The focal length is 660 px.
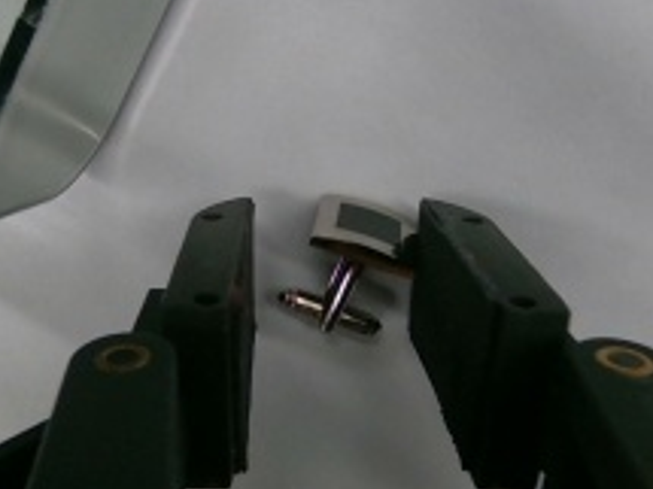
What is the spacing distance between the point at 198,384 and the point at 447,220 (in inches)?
1.58

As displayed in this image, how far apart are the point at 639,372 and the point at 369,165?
0.178ft

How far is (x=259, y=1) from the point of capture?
4.07 inches

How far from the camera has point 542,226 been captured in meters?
0.111

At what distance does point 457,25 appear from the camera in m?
0.105

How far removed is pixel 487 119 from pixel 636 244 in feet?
0.106

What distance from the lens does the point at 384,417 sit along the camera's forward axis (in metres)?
0.117

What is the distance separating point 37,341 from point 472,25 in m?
0.090

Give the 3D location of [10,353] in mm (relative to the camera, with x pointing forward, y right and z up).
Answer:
(113, -56, -19)

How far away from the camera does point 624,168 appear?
0.360 feet

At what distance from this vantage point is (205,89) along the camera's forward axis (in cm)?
10.6

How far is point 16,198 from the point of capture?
8.1cm

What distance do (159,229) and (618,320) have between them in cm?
7.9

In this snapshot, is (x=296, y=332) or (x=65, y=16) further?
(x=296, y=332)

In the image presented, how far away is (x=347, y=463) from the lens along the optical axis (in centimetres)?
11.9

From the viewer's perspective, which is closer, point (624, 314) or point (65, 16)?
point (65, 16)

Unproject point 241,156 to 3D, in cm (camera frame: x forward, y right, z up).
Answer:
(10.8, -1.4, 1.5)

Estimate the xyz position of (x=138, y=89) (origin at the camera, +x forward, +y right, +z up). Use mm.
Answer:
(105, -31, 25)

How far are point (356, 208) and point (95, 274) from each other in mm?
46

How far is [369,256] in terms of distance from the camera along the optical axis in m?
0.095
